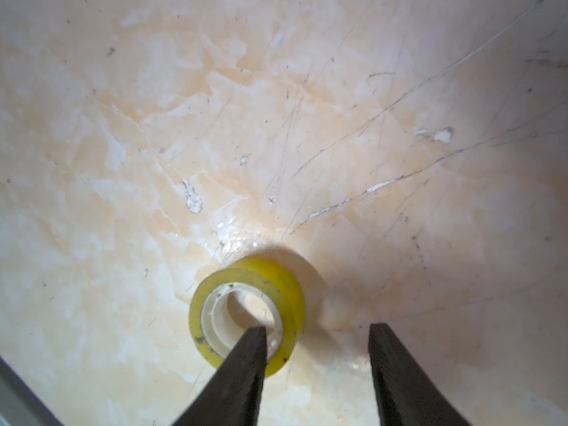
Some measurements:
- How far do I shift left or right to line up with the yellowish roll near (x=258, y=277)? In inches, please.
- Left 0.9 in.
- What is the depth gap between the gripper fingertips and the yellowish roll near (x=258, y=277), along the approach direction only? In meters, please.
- 0.014 m.
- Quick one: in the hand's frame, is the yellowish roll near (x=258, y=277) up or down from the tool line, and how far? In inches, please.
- Up 0.8 in.
